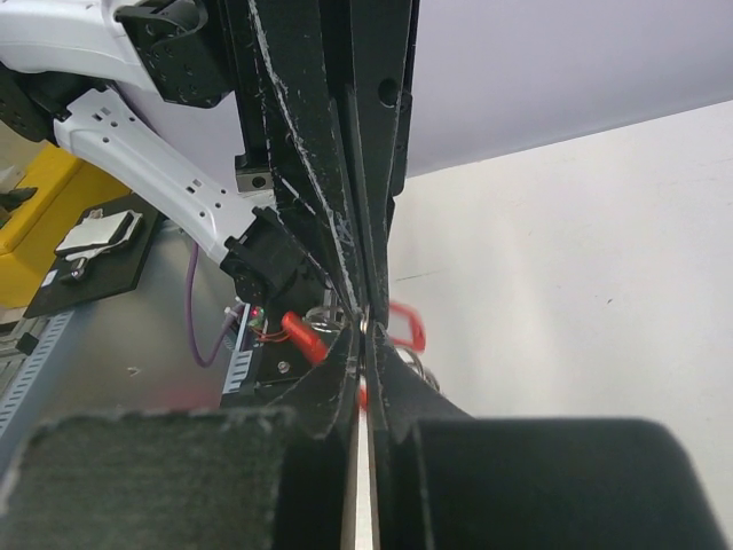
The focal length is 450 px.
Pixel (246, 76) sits 17.1 centimeters from the camera.
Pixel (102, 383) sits 60.3 centimeters from the camera.
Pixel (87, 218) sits 84.4 centimeters from the camera.
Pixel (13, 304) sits 173.6 centimeters from the camera.
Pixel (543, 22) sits 59.5 centimeters from the camera.
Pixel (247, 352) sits 55.8 centimeters from the camera.
